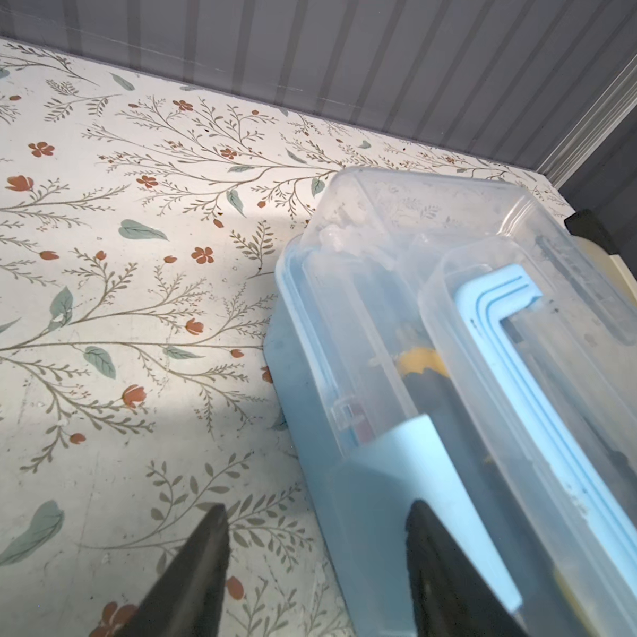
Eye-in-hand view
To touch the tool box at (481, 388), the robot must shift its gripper 54mm to the right, 17mm up and 33mm forward.
